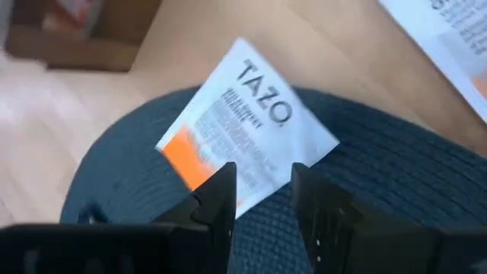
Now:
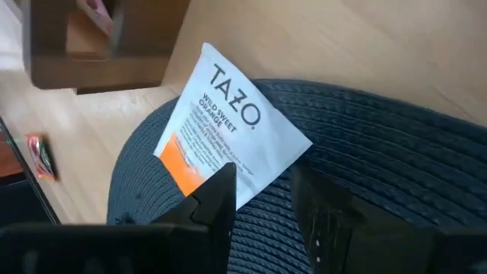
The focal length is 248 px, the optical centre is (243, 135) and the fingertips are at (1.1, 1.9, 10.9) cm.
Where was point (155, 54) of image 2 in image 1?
[126, 42]
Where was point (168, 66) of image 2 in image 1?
[138, 55]
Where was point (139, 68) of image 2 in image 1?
[112, 52]
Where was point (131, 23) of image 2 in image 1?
[109, 10]
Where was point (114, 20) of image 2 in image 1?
[92, 3]
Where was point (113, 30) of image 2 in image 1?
[91, 12]
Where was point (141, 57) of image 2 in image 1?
[114, 43]
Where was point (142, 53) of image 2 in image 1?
[116, 39]
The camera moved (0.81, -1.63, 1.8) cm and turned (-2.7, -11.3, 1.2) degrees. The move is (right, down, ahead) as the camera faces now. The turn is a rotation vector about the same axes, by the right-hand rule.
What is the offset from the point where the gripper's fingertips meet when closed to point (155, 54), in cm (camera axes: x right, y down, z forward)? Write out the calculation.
Same point in image 1: (126, 42)
Lens distortion: small
Without the rotation = (126, 42) rotated by (2.7, 11.3, -1.2) degrees = (178, 37)
Shift in x = 178 − 155 = 23 px
Pixels from centre = 178 − 243 = -65 px
Depth = (focal length × move right − pixels from centre × move ahead) ÷ shift = (248 × 0.81 − (-65) × 1.8) ÷ 23 = (200.88 − (-117)) ÷ 23 = 317.88 ÷ 23 = 13.8 cm
Right of the camera = (x − centre x) × depth ÷ focal length = (155 − 243) × 13.8 ÷ 248 = -4.9 cm
Down from the camera = (y − centre y) × depth ÷ focal length = (54 − 135) × 13.8 ÷ 248 = -4.5 cm
From the fingertips = (right, down, depth) − fingertips = (-4.9, -4.5, 13.8) − (1.1, 1.9, 10.9) = (-6.0, -6.4, 2.9) cm
Between the fingers? no
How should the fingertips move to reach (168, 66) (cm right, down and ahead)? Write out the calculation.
Same point in image 1: (138, 55)
Lens distortion: small
Without the rotation = (138, 55) rotated by (2.7, 11.3, -1.2) degrees = (189, 49)
Shift in x = 189 − 168 = 21 px
Pixels from centre = 189 − 243 = -54 px
Depth = (focal length × move right − pixels from centre × move ahead) ÷ shift = (248 × 0.81 − (-54) × 1.8) ÷ 21 = (200.88 − (-97.2)) ÷ 21 = 298.08 ÷ 21 = 14.2 cm
Right of the camera = (x − centre x) × depth ÷ focal length = (168 − 243) × 14.2 ÷ 248 = -4.3 cm
Down from the camera = (y − centre y) × depth ÷ focal length = (66 − 135) × 14.2 ÷ 248 = -4.0 cm
From the fingertips = (right, down, depth) − fingertips = (-4.3, -4.0, 14.2) − (1.1, 1.9, 10.9) = (-5.4, -5.9, 3.3) cm
Between the fingers? no
